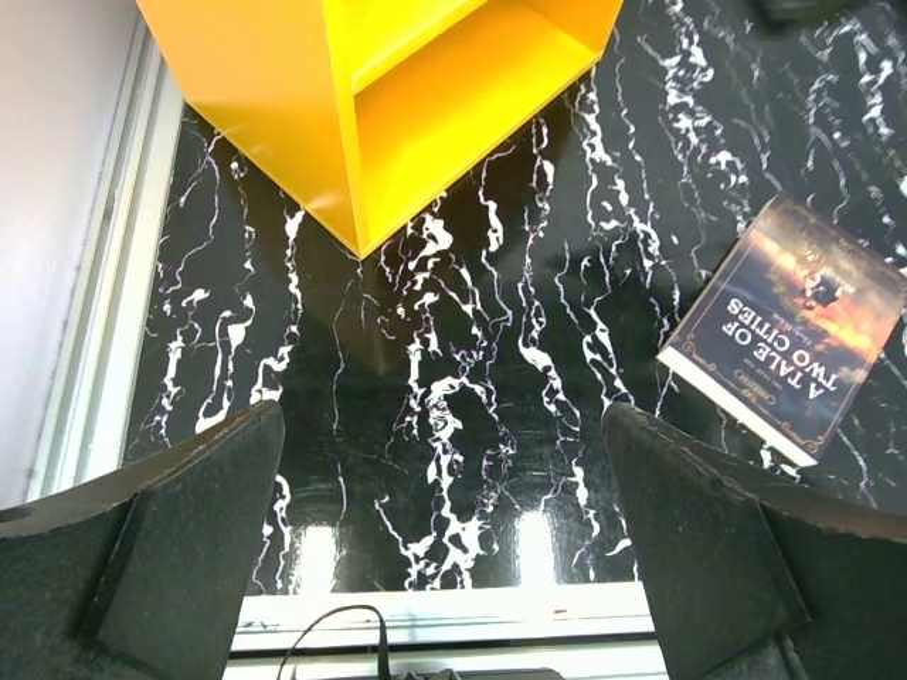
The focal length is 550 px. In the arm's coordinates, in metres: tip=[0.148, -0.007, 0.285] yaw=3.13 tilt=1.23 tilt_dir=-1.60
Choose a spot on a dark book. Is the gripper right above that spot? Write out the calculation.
Dark book: at (782, 336)
Spot straight below the gripper: (426, 504)
Error right in the image ≈ 0.292 m
Error up in the image ≈ 0.138 m
Image right, in the arm's axes = (cos(yaw), sin(yaw)) = (cos(3.13), sin(3.13)) = (-1.000, 0.012)
Image up, in the arm's axes = (-sin(yaw), cos(yaw)) = (-0.012, -1.000)
Move = error right × image right + error up × image up = 0.292 × (-1.000, 0.012) + 0.138 × (-0.012, -1.000) = (-0.294, -0.134) m
Goal = tip + move = (0.148, -0.007) + (-0.294, -0.134) = (-0.146, -0.141) m
Distance to move = √((-0.294)² + (-0.134)²) = 0.323 m
Lined up (within 0.02 m)? 0.323 ≥ 0.02, so no
